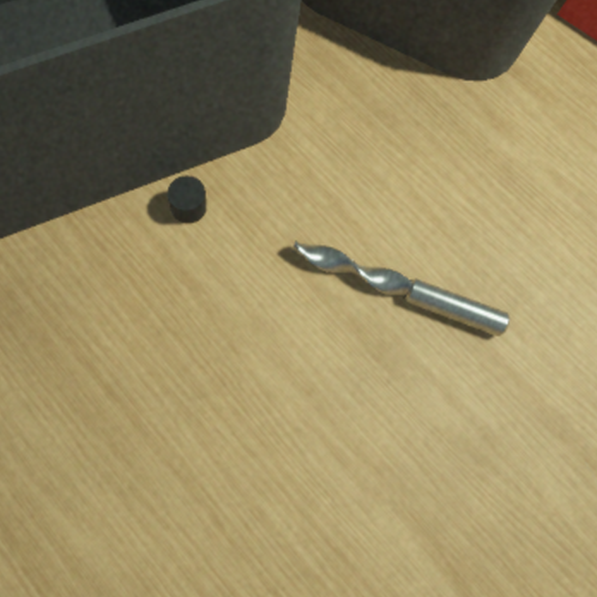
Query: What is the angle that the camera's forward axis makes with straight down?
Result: 17°
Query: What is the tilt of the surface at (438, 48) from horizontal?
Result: 90°
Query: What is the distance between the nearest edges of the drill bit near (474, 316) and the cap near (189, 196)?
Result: 40 millimetres
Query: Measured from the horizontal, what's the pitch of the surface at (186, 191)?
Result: 0°
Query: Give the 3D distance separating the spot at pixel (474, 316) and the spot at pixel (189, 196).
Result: 122 millimetres
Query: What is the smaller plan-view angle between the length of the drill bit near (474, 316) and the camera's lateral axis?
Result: 20°
